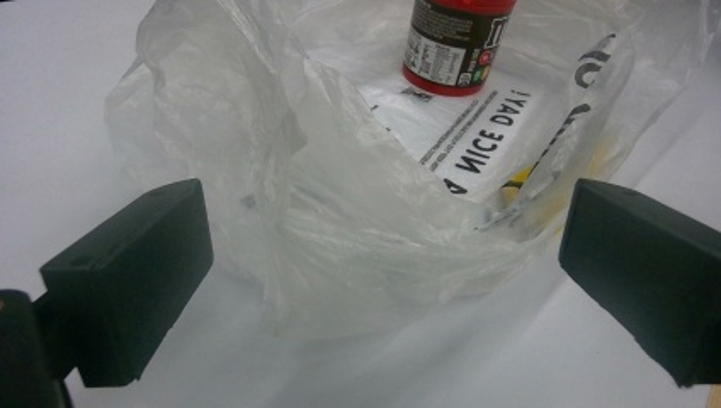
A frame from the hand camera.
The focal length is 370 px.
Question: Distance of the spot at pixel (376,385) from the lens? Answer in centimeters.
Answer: Roughly 12.9 cm

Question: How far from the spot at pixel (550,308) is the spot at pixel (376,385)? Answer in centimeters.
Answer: Roughly 8.3 cm

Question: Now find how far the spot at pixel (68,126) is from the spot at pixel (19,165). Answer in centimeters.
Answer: Roughly 3.4 cm

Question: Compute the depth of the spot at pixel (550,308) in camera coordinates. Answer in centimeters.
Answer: Roughly 15.6 cm

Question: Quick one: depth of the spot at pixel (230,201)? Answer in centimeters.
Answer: Roughly 16.8 cm

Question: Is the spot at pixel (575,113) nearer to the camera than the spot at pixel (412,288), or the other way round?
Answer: The spot at pixel (412,288)

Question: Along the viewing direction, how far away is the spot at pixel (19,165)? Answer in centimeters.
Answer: Roughly 18.2 cm

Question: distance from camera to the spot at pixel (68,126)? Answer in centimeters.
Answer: Roughly 20.6 cm

